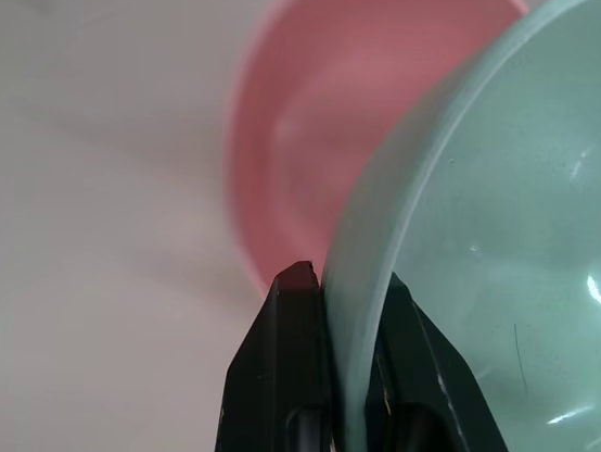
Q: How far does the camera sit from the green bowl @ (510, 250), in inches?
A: I'd estimate 5.0 inches.
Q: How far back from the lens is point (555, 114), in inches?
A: I'd estimate 4.5 inches.
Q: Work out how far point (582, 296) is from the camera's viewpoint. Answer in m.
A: That's 0.134 metres.
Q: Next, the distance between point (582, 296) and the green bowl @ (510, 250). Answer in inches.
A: Somewhere around 1.2 inches.
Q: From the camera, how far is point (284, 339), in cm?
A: The depth is 6.4 centimetres.
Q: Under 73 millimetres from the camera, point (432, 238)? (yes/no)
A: no
